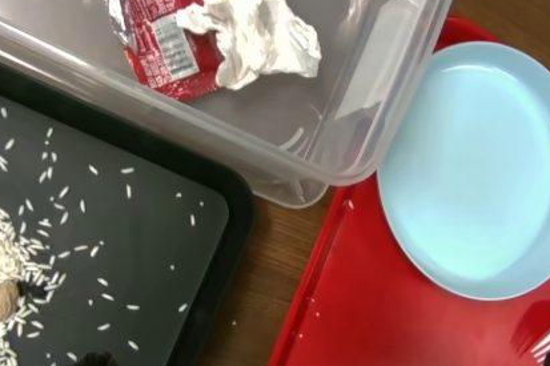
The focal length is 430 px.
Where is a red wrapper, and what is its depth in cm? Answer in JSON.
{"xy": [176, 60], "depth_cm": 24.4}
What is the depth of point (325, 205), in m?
0.29
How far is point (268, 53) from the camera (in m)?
0.25
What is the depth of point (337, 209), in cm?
28.6
